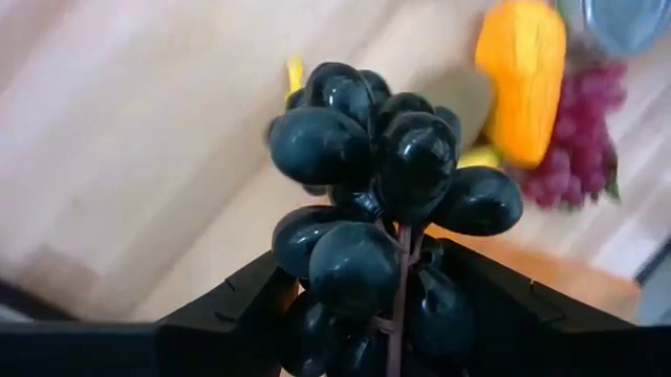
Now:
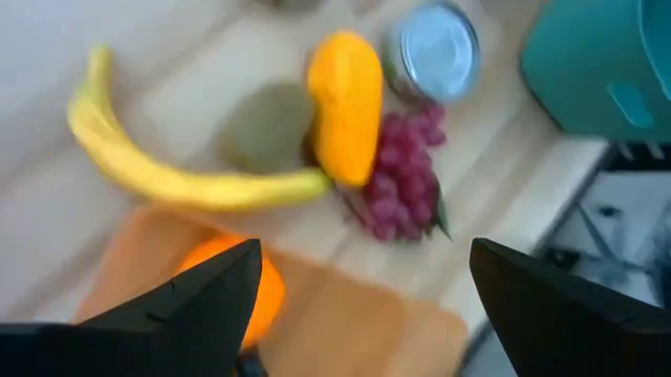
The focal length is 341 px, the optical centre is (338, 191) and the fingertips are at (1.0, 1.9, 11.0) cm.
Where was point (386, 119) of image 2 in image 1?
[561, 90]
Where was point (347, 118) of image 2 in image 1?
[529, 99]
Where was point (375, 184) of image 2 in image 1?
[549, 160]
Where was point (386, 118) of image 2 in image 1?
[561, 89]
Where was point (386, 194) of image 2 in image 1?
[560, 168]
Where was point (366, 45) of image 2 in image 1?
[550, 11]
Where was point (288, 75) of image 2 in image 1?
[453, 52]
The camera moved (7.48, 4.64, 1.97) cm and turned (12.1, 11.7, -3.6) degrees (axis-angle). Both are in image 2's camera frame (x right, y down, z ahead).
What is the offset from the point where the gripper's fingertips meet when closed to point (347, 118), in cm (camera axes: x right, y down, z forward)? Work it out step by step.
Match in image 1: (529, 99)
Lens distortion: small
Without the rotation = (529, 99) rotated by (-12.1, -11.7, 3.6) degrees = (444, 186)
Shift in x = 444 − 347 = 97 px
Pixels from centre = 444 − 338 = 106 px
Depth = (focal length × move right − pixels from centre × move ahead) / shift = (341 × 7.48 − 106 × 1.97) / 97 = (2550.68 − 208.82) / 97 = 2341.86 / 97 = 24.1 cm
Right of the camera = (x − centre x) × depth / focal length = (347 − 338) × 24.1 / 341 = 0.6 cm
Down from the camera = (y − centre y) × depth / focal length = (118 − 191) × 24.1 / 341 = -5.2 cm
Offset = (right, down, depth) − fingertips = (0.6, -5.2, 24.1) − (1.0, 1.9, 11.0) = (-0.4, -7.1, 13.1) cm
Between the fingers? no
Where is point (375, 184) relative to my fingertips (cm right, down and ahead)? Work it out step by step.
Match in image 1: (549, 160)
Lens distortion: small
Without the rotation = (549, 160) rotated by (-12.1, -11.7, 3.6) degrees = (463, 242)
Shift in x = 463 − 375 = 88 px
Pixels from centre = 463 − 338 = 125 px
Depth = (focal length × move right − pixels from centre × move ahead) / shift = (341 × 7.48 − 125 × 1.97) / 88 = (2550.68 − 246.25) / 88 = 2304.43 / 88 = 26.2 cm
Right of the camera = (x − centre x) × depth / focal length = (375 − 338) × 26.2 / 341 = 2.8 cm
Down from the camera = (y − centre y) × depth / focal length = (184 − 191) × 26.2 / 341 = -0.5 cm
Offset = (right, down, depth) − fingertips = (2.8, -0.5, 26.2) − (1.0, 1.9, 11.0) = (1.8, -2.4, 15.2) cm
Between the fingers? no
